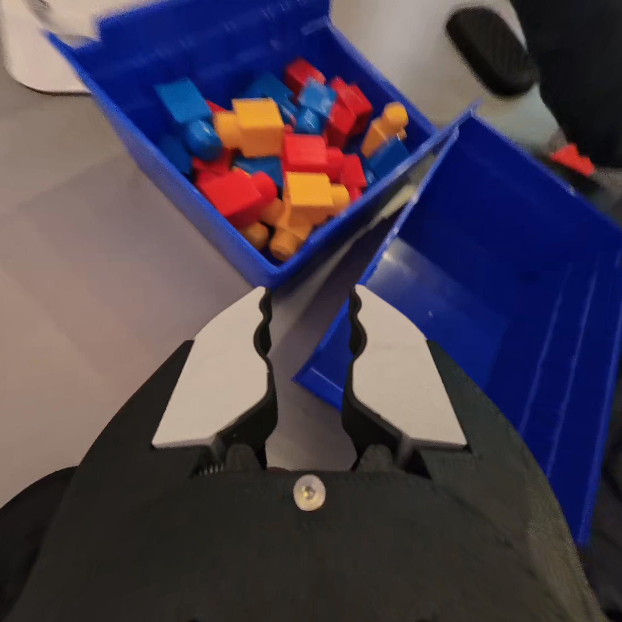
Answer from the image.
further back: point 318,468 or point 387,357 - Point 318,468.
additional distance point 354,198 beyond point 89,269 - 5 centimeters.
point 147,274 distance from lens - 24 centimeters.
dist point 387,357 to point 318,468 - 20 centimeters.
